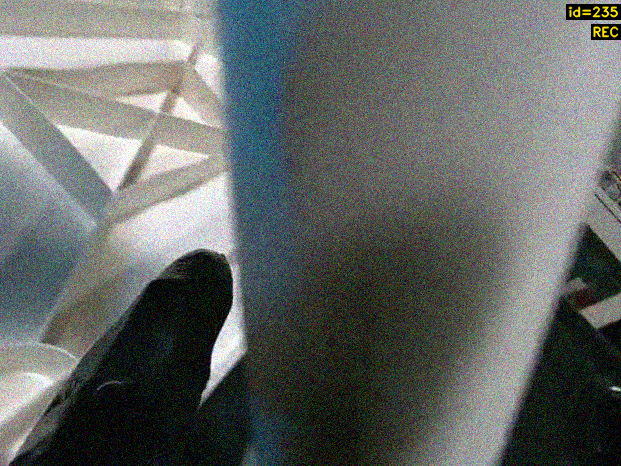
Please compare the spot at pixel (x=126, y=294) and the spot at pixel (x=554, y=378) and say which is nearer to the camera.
the spot at pixel (x=554, y=378)
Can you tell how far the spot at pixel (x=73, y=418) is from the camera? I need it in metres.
0.052 m
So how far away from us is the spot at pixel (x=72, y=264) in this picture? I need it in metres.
0.217 m
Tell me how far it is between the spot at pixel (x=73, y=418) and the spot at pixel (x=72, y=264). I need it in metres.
0.194 m
